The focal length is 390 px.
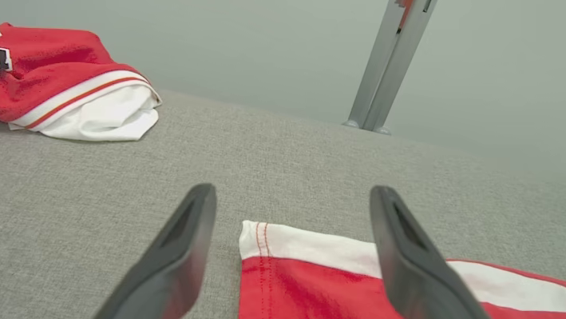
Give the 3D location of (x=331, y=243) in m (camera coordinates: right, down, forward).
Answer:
(0.030, 0.052, 0.239)

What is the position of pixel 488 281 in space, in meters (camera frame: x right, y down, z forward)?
(0.137, 0.081, 0.257)

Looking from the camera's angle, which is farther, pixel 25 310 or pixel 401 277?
pixel 25 310

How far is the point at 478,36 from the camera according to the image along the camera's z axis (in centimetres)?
69.0

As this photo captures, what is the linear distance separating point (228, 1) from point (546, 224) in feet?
1.836

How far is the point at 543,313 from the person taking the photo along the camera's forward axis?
0.783ft

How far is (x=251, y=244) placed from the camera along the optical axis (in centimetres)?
24.1

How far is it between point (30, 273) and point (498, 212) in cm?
37.7

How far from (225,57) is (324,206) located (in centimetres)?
48.2

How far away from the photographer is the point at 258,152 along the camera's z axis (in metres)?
0.360

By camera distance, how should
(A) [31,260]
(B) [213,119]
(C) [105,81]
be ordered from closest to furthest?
(A) [31,260]
(C) [105,81]
(B) [213,119]

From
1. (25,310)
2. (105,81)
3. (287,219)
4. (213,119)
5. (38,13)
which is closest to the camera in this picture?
(25,310)

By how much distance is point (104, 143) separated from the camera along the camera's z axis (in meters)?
0.324

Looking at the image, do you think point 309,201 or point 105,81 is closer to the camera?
point 309,201

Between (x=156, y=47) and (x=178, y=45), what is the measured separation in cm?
4.0

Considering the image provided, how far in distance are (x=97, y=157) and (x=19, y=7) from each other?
546mm

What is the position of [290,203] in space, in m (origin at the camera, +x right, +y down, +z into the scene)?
(0.006, 0.035, 0.307)

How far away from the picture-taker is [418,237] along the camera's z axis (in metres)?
0.088

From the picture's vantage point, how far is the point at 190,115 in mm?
404

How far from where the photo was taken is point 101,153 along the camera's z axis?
1.025ft

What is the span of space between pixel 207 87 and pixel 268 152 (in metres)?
0.426

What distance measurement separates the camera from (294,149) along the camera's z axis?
38.1 centimetres

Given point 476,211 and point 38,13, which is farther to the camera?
point 38,13
